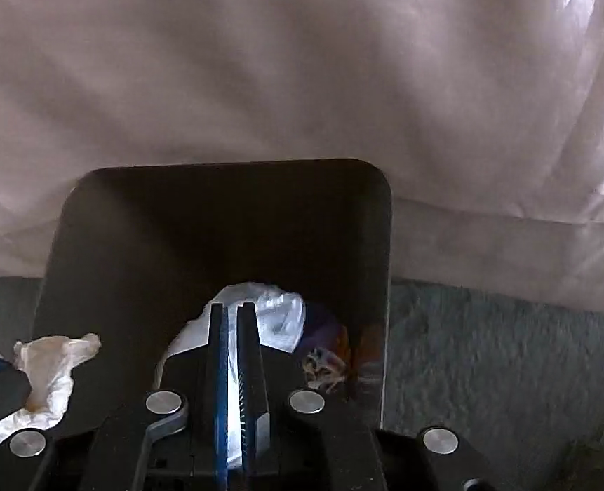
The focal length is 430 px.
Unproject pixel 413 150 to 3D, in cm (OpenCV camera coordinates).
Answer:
(5.0, -4.0, 18.2)

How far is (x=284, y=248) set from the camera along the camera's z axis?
314mm

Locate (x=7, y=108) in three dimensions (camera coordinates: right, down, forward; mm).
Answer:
(-142, -67, 168)

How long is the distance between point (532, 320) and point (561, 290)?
14.5cm

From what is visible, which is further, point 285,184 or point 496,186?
point 285,184

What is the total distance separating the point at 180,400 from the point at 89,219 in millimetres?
202

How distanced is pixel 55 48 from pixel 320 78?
10.3 cm

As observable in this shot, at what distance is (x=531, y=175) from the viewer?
6.93 inches

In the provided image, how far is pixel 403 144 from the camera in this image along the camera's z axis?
18.0cm

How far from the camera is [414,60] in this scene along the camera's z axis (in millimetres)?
131

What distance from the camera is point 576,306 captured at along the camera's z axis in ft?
0.914

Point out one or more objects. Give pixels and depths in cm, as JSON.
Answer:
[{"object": "crumpled beige tissue", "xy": [50, 370], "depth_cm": 13.6}, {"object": "white crumpled plastic wad", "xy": [274, 310], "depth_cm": 15.0}, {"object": "dark bin", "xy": [113, 243], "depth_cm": 26.7}]

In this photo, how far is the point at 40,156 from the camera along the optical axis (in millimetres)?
212

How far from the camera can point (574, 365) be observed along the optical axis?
0.365 metres

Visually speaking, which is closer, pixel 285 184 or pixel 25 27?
pixel 25 27

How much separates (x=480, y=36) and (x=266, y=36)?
0.071 meters

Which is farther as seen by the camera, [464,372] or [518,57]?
[464,372]

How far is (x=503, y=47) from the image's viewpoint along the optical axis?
12.0 cm
